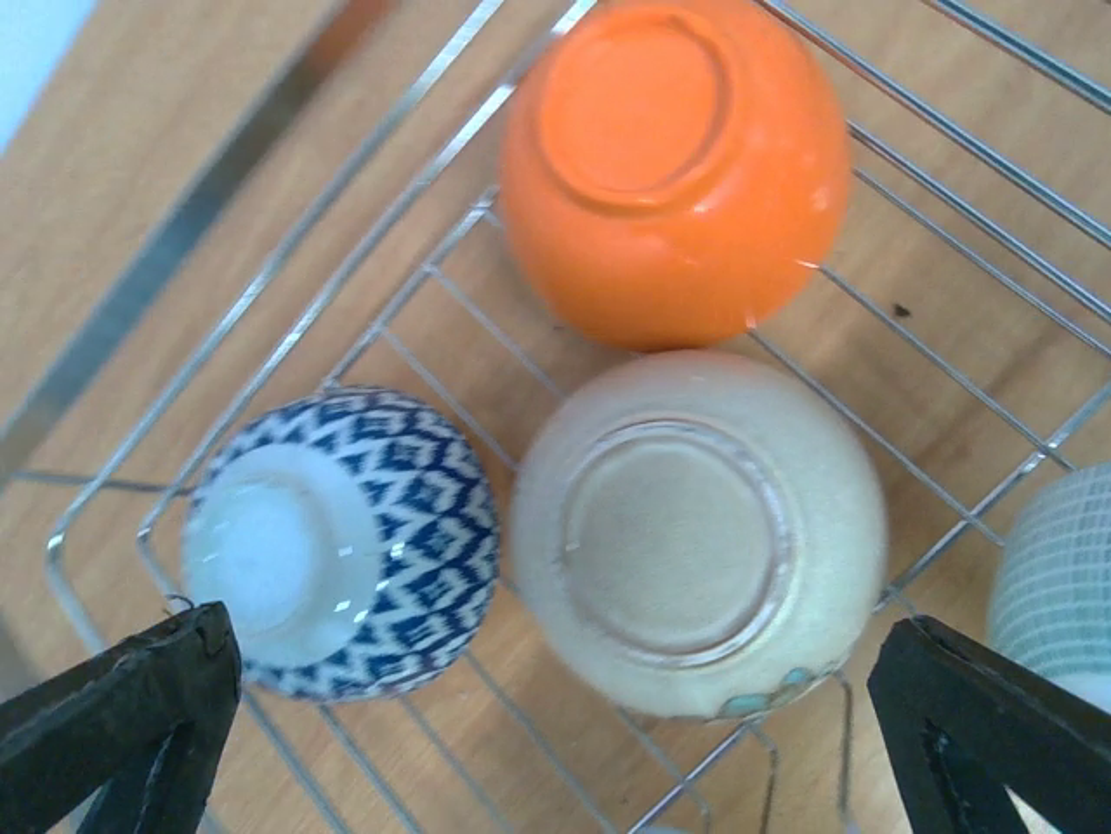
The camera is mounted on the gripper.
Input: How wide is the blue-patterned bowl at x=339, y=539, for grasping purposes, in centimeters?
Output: Roughly 10.2 cm.
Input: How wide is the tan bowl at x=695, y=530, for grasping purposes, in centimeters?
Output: Roughly 10.1 cm.
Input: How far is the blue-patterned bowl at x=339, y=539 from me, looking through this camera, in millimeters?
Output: 210 mm from the camera.
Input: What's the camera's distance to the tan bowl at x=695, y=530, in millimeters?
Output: The tan bowl at x=695, y=530 sits about 165 mm away.
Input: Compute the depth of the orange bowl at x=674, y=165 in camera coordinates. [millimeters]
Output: It's 185 mm away.
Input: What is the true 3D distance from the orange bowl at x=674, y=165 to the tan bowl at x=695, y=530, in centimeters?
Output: Straight line: 9.8 cm.
